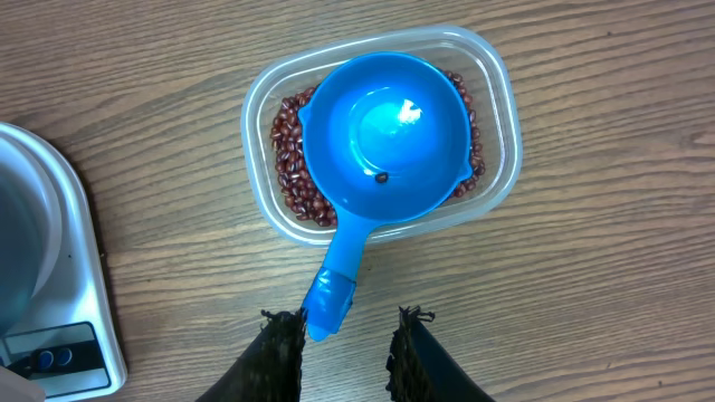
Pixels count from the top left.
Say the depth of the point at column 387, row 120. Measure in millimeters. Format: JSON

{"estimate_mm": 217}

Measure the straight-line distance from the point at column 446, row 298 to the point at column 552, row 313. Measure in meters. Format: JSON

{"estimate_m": 0.086}

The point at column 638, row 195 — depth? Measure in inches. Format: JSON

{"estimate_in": 11.2}

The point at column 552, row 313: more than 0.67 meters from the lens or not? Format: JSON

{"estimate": false}

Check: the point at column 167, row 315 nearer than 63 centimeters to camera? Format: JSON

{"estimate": true}

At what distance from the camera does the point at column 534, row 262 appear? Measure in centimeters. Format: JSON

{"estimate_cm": 28.7}

